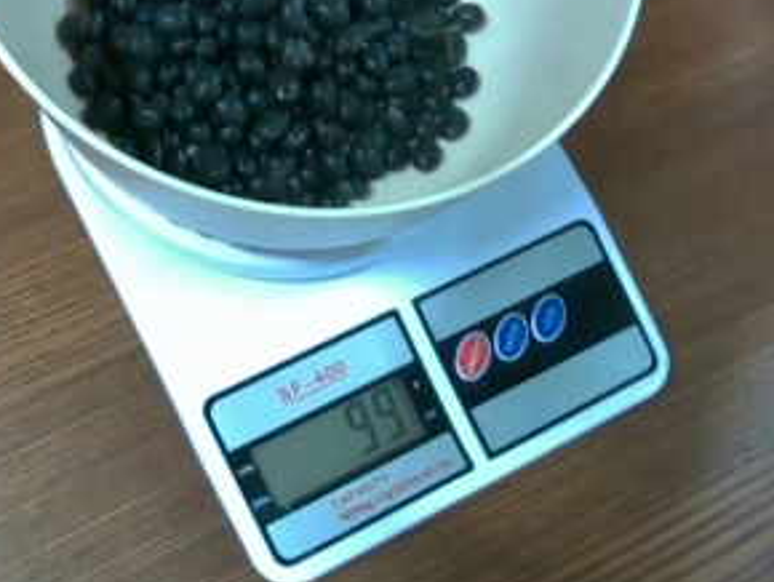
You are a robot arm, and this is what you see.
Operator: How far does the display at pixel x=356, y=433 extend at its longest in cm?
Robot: 5.2 centimeters
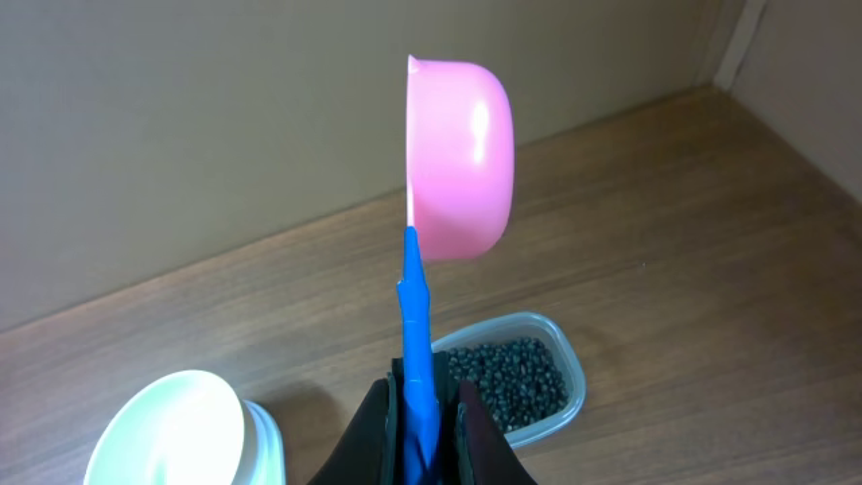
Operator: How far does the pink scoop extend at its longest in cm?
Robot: 6.6 centimeters
